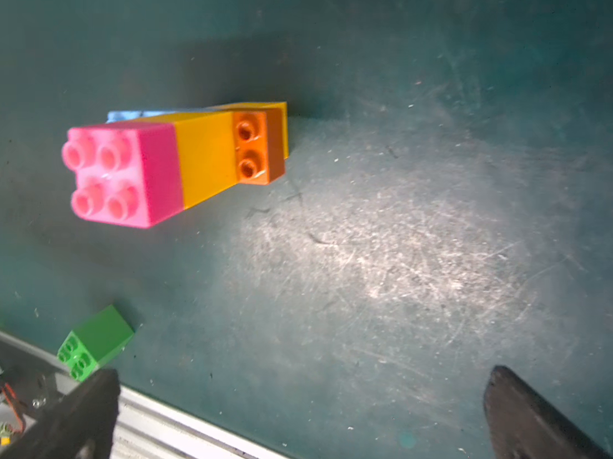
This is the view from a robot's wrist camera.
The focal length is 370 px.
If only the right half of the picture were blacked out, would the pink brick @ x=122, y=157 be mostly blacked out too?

no

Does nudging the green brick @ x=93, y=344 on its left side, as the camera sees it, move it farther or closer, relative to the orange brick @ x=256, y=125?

closer

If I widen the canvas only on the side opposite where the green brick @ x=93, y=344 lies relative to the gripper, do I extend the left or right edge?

right

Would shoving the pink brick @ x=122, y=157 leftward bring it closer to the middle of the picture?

no

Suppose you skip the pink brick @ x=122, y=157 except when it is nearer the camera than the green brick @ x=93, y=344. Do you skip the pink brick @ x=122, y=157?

no

